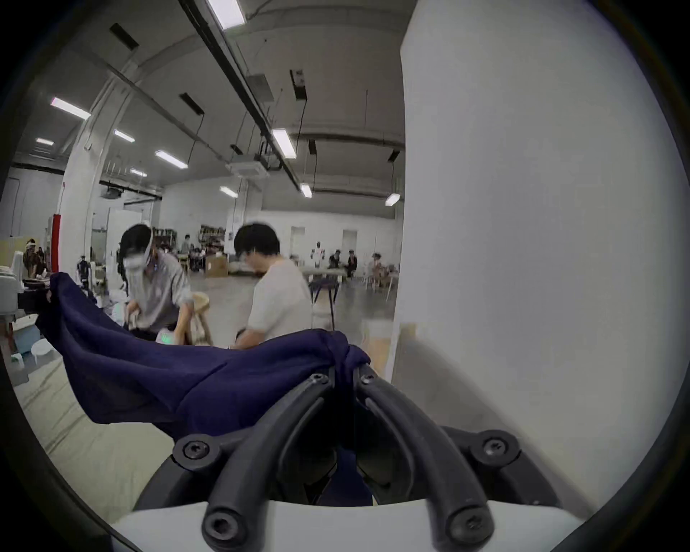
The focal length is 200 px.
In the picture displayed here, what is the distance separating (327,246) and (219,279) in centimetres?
443.4

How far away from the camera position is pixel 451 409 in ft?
1.176

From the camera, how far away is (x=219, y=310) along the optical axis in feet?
10.743

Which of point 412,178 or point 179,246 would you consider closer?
point 412,178

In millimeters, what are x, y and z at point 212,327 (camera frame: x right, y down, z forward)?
(-1961, 756, 2555)

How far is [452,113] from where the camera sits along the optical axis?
0.552 m

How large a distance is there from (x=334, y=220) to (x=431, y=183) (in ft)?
25.748

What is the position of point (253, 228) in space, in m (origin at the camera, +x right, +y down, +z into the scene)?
(-0.469, -0.246, 0.961)

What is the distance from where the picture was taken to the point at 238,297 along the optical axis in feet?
14.136

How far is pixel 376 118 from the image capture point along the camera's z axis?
475.5 cm

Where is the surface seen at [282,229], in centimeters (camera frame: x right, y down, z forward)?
(-262.8, -198.7, 822.1)

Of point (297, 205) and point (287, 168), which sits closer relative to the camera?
point (287, 168)

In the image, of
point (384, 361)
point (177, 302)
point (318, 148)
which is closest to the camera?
point (177, 302)

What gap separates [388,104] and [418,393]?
6114 mm

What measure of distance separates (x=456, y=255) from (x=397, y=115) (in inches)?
237.66

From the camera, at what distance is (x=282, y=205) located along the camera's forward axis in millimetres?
8115

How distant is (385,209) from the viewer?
332.10 inches

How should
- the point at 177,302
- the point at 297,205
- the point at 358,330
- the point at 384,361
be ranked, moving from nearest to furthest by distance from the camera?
the point at 177,302, the point at 384,361, the point at 358,330, the point at 297,205

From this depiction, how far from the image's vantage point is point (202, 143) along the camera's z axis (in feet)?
14.042

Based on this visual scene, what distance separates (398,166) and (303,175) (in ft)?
13.802

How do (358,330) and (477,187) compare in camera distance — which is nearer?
(477,187)

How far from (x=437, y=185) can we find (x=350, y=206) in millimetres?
8045

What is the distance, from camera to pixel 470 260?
519 millimetres
